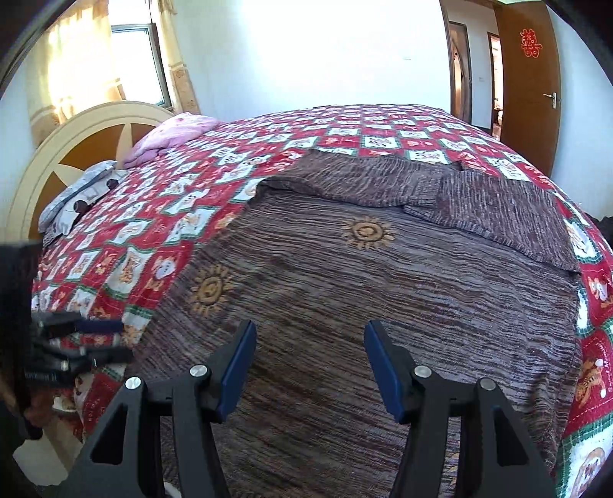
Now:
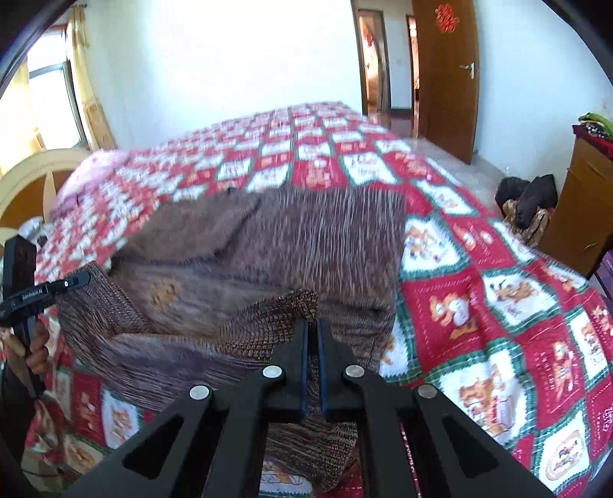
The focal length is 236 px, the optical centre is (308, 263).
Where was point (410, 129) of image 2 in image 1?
hidden
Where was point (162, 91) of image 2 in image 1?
[253, 70]
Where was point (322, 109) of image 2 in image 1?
[433, 112]
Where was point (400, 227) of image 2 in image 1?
[561, 221]
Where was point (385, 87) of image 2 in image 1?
[468, 104]
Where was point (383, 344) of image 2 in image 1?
[577, 302]
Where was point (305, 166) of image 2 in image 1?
[458, 155]
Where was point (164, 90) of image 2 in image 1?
[255, 69]
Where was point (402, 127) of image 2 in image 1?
hidden
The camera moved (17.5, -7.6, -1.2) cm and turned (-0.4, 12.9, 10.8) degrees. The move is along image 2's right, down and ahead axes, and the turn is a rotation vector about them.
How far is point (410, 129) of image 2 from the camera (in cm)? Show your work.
Match in image 1: hidden, so can't triangulate
Estimated depth ≈ 266.1 cm
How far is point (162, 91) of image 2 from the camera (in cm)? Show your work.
Match in image 1: (253, 70)
Lens distortion: too large to triangulate
Estimated depth ≈ 150.5 cm
